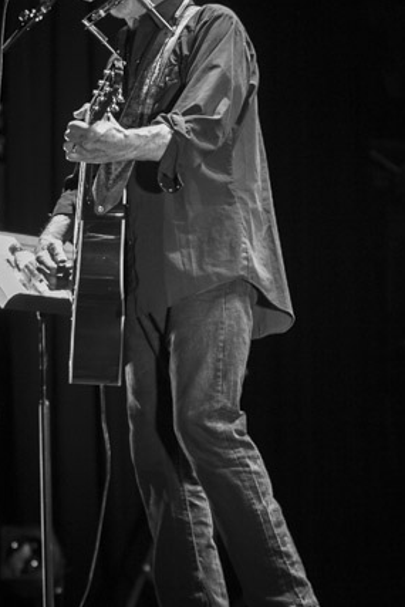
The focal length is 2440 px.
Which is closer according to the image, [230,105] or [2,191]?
[230,105]

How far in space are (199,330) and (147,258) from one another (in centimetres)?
24

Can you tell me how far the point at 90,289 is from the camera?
16.1 ft

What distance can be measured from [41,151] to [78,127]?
3152 mm

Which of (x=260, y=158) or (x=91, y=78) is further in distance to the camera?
(x=91, y=78)

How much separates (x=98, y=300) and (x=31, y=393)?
8.60 feet

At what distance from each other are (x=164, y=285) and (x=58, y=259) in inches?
15.9

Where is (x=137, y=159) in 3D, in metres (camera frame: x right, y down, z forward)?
(-0.12, -0.27, 4.64)

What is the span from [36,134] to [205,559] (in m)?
2.97

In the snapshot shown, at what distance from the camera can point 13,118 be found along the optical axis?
25.1ft

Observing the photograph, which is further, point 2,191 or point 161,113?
point 2,191

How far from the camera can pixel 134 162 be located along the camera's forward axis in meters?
4.98

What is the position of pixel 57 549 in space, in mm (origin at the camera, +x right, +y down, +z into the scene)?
(-437, 741, 7354)

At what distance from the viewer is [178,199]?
16.1 ft

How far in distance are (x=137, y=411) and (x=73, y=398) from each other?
8.52 feet

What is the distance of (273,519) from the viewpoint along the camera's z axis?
465 centimetres

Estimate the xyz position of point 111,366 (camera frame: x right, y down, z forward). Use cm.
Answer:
(-18, 12, 486)

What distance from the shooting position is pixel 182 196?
489cm

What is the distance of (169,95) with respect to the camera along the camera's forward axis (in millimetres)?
5082

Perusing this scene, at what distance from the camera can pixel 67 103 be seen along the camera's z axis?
769 cm

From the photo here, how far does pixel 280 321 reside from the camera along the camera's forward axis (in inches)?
202
